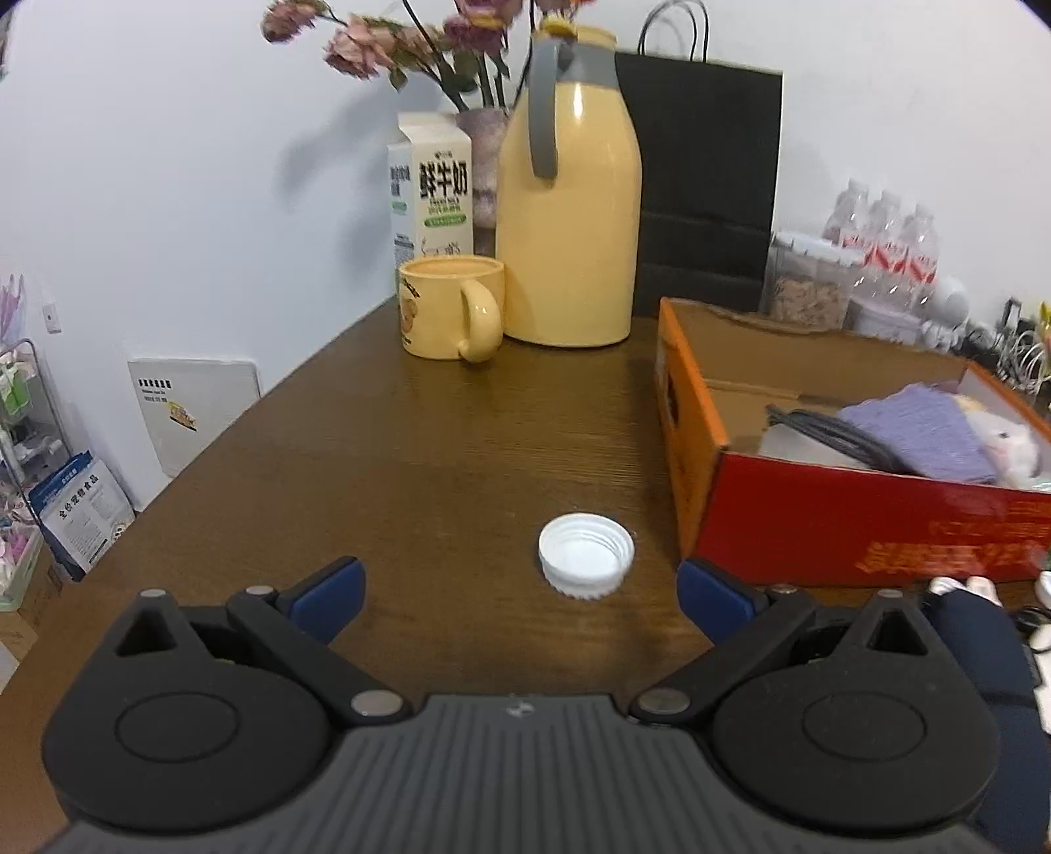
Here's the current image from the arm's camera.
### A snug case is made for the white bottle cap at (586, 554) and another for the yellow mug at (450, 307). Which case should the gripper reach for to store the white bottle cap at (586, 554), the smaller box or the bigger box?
the smaller box

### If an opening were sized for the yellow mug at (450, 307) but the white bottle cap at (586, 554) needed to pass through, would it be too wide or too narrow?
too wide

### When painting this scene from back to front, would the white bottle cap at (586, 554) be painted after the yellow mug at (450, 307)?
yes

